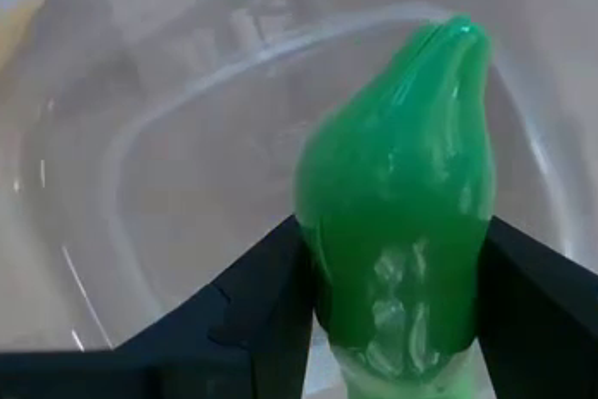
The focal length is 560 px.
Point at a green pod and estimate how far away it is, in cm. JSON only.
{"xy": [397, 243], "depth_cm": 8.4}
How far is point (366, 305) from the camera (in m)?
0.088
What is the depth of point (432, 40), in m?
0.089
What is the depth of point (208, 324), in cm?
6.4
